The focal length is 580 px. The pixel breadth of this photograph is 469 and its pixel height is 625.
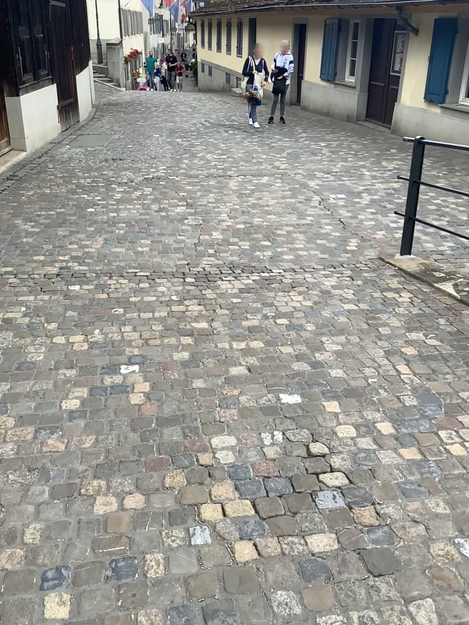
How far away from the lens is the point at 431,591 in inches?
68.0

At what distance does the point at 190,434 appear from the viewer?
8.15 ft

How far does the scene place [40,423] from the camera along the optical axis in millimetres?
2542

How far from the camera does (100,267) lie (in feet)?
14.8

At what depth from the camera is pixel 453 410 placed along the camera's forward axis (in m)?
2.68

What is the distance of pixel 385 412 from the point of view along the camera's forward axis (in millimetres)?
2660

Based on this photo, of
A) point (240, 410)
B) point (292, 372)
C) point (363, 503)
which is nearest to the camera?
point (363, 503)

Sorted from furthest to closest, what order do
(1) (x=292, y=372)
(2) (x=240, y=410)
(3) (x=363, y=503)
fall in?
1. (1) (x=292, y=372)
2. (2) (x=240, y=410)
3. (3) (x=363, y=503)

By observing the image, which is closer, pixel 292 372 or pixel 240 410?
pixel 240 410

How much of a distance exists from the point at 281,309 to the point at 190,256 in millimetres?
1294

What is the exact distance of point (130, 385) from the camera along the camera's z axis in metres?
2.87

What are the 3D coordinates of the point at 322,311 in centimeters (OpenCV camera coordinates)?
(57, -1, 379)

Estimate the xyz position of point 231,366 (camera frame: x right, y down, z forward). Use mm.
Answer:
(-13, 285, 3080)

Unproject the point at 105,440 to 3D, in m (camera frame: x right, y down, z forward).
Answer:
(-0.53, 0.53, 2.43)

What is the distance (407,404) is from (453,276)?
2.14m

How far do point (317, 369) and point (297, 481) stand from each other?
94 centimetres

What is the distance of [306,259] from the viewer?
4876mm

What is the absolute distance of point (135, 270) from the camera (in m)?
4.47

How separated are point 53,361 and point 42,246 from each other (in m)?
2.17

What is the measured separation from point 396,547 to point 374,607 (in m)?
0.25

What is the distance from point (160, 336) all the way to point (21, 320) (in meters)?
0.89

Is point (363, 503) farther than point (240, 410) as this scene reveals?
No
